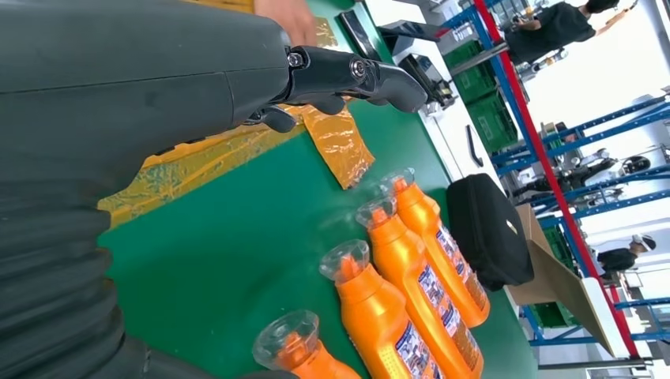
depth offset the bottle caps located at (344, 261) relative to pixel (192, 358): 0.116 m
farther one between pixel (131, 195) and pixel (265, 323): pixel (265, 323)
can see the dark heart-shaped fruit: no
